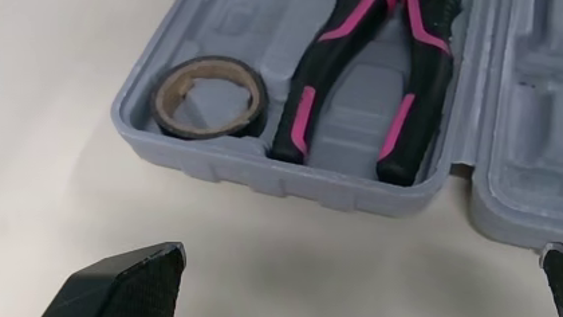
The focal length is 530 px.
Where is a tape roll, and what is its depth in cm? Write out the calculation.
Position in the image: (173, 86)
Edge pixels: (152, 98), (267, 98)
Size in pixels = 267 - 152 = 115 px
Physical size ≈ 4.2 cm
Distance = focal length · physical size / size in pixels = 530 · 4.2 / 115 = 19.4 cm
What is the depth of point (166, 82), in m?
0.198
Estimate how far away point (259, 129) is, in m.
0.194
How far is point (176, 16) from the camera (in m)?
0.215
